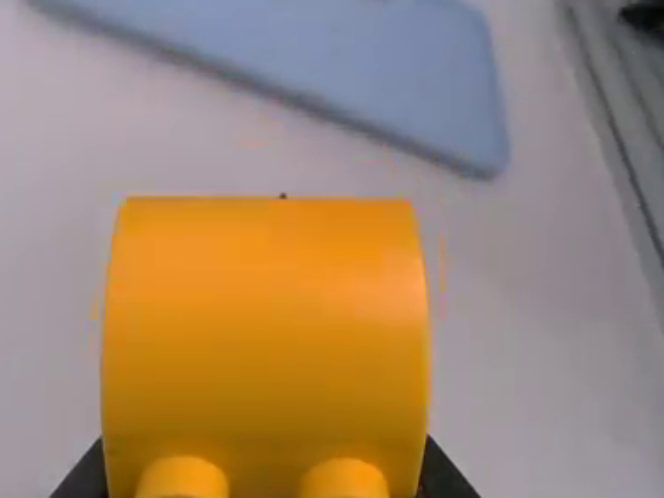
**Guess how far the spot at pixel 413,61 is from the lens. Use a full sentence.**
The spot at pixel 413,61 has a depth from the camera of 59.0 cm.

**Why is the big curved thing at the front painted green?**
It isn't green; it's orange-yellow.

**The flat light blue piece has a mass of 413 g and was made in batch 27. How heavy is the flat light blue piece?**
413 g

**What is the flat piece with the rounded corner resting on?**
It is resting on a pale, flat surface.

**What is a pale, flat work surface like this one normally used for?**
It is normally used for setting things down and working on them.

